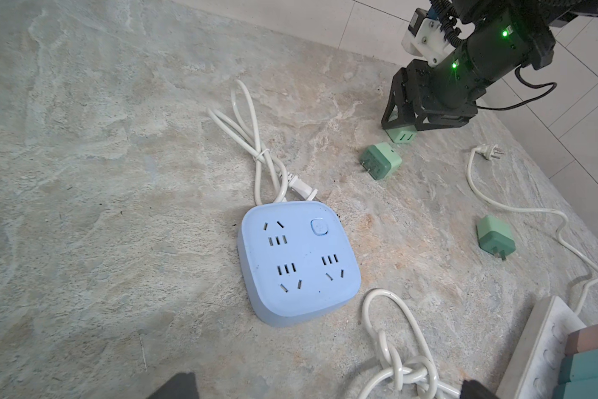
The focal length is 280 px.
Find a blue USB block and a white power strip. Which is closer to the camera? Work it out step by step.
Blue USB block: pixel (298, 261), depth ≈ 23.9 cm
White power strip: pixel (531, 376), depth ≈ 27.5 cm
Compare the depths: 23.9 < 27.5
Closer to the camera: blue USB block
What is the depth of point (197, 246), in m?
0.246
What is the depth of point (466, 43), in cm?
32.1
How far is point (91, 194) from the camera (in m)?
0.234
